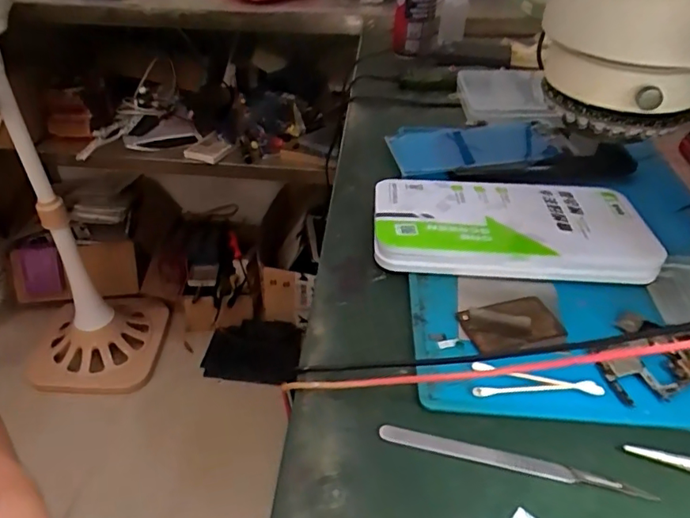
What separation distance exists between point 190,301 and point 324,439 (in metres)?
1.105

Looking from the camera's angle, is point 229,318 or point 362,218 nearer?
point 362,218

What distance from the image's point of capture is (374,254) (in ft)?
1.301

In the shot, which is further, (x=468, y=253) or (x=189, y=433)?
(x=189, y=433)

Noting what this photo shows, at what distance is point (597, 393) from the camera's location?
311mm

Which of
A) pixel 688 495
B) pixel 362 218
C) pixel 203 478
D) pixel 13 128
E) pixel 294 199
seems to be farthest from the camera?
pixel 294 199

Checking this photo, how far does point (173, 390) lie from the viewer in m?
1.206

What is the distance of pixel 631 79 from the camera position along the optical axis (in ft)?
0.962

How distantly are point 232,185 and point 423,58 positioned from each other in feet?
3.068

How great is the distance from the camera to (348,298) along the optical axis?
0.371m

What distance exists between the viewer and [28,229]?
122.7 cm

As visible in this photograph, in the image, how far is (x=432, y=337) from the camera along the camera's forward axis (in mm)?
344

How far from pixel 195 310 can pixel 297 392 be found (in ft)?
3.525

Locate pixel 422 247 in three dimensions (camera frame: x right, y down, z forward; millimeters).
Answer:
(54, -8, 380)

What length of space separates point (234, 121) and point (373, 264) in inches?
30.27

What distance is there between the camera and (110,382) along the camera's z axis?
119.8cm

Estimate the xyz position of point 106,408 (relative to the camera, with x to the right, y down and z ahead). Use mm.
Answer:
(-540, 337, 1180)

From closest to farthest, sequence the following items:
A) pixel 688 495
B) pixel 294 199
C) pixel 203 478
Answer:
pixel 688 495 < pixel 203 478 < pixel 294 199

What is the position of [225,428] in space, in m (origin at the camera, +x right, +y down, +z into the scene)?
(-0.269, 0.382, 1.190)

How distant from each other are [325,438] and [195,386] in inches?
39.59

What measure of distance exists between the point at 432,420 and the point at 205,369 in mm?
1028

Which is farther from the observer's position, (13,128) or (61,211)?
(61,211)

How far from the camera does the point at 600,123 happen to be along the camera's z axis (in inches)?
12.59
